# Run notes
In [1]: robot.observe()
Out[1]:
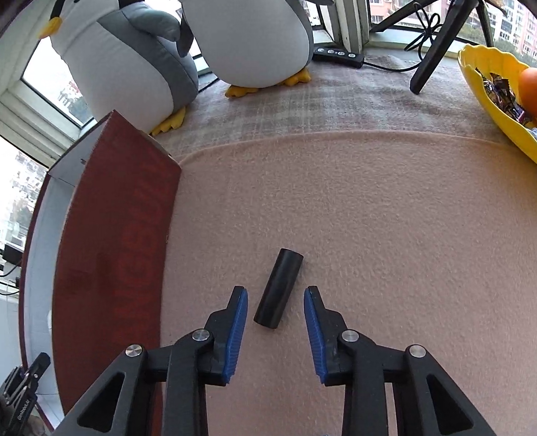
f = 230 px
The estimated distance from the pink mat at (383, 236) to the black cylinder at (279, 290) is 3.1 inches.
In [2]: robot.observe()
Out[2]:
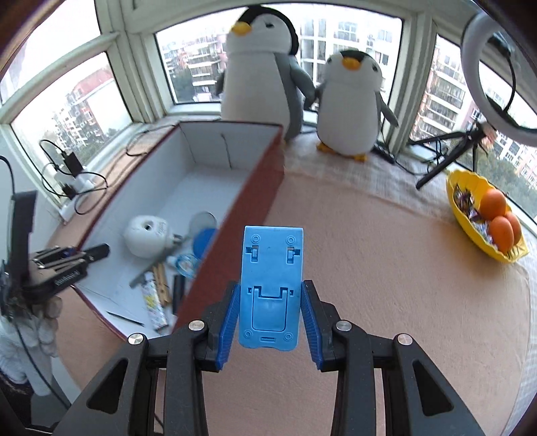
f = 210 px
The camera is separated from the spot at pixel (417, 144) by 13.8 inches.
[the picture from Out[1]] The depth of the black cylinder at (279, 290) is 5.4 inches.
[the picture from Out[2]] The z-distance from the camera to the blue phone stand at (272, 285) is 4.3 inches.
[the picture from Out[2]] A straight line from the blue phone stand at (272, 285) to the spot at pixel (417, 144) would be 18.5 inches long.
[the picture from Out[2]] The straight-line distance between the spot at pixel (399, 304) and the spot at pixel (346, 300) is 3.0 inches.
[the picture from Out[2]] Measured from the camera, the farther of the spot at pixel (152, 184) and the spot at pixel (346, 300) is the spot at pixel (152, 184).
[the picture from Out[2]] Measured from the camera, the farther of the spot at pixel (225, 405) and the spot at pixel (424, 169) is the spot at pixel (424, 169).
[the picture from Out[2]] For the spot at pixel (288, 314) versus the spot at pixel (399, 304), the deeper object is the spot at pixel (399, 304).
